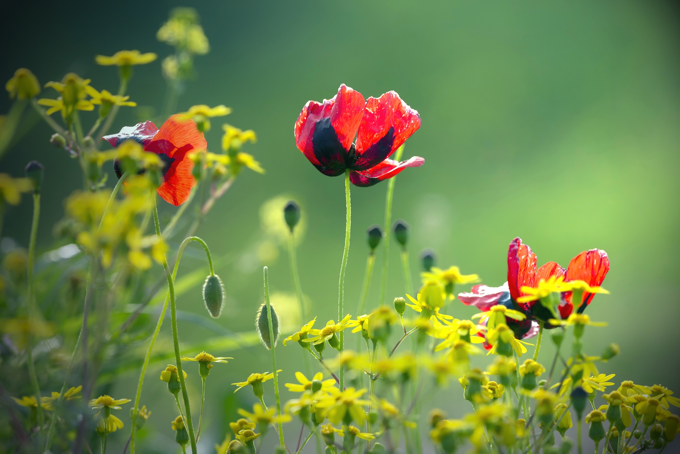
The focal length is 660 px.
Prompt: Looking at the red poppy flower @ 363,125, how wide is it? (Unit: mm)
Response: Looks like 57 mm.

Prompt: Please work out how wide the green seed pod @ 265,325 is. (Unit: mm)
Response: 11 mm, roughly.

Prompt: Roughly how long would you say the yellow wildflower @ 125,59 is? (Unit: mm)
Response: Somewhere around 25 mm.

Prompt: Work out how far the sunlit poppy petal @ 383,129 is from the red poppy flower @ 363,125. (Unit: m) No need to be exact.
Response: That's roughly 0.01 m.

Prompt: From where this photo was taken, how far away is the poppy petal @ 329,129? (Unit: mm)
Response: The depth is 327 mm.

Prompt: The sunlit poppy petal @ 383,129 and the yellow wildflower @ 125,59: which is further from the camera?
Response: The sunlit poppy petal is deeper.

